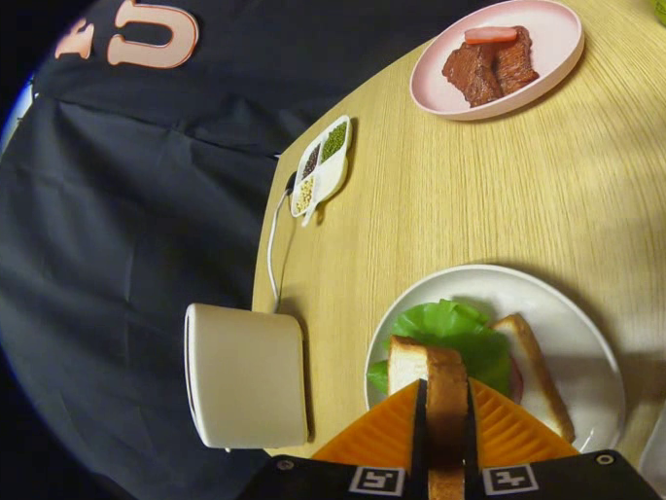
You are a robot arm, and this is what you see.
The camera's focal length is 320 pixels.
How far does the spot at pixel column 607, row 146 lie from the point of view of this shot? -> About 14.2 cm
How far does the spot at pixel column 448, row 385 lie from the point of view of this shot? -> About 10.9 cm
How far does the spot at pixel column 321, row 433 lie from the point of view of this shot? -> About 36.5 cm
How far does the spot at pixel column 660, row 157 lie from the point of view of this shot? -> About 10.7 cm
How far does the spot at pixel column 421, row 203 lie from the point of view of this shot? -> About 29.1 cm
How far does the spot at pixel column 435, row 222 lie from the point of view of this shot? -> About 26.9 cm
